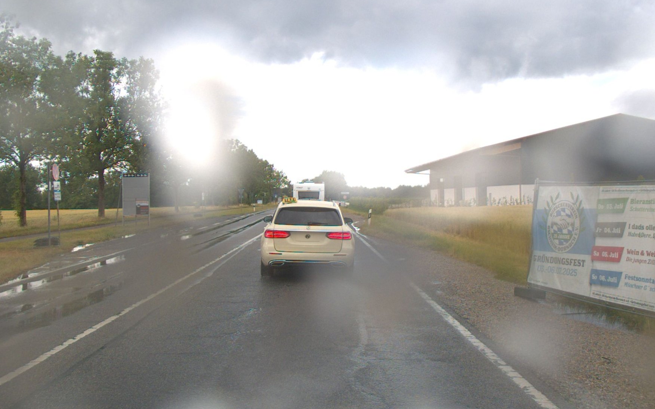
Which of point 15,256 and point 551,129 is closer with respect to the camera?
point 15,256

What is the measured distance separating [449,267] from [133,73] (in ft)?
132

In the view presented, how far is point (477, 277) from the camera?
43.5 feet

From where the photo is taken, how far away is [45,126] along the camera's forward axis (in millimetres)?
33368

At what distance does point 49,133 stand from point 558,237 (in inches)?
1316

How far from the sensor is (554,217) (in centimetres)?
1039

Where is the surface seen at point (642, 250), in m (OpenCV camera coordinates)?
(4.41, 0.62, 8.51)

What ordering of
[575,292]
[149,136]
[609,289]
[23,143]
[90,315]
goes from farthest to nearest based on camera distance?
[149,136], [23,143], [575,292], [609,289], [90,315]

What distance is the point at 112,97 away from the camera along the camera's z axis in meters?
54.4

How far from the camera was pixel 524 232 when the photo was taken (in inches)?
792

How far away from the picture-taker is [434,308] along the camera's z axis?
858 cm

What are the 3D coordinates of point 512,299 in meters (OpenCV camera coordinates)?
(3.19, 1.56, 10.48)

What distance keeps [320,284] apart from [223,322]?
3.49 metres

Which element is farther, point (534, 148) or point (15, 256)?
point (534, 148)

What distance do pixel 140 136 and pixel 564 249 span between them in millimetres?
46002

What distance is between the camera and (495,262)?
591 inches

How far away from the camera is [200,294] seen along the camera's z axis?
31.4 ft

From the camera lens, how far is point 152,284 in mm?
10743

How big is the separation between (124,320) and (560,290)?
22.4ft

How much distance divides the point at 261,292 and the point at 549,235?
16.5ft

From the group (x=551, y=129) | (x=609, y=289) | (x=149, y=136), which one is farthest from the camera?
(x=551, y=129)

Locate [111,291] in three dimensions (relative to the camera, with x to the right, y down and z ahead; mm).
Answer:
(-3627, 1389, 10150)

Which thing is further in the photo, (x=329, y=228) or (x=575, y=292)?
(x=329, y=228)
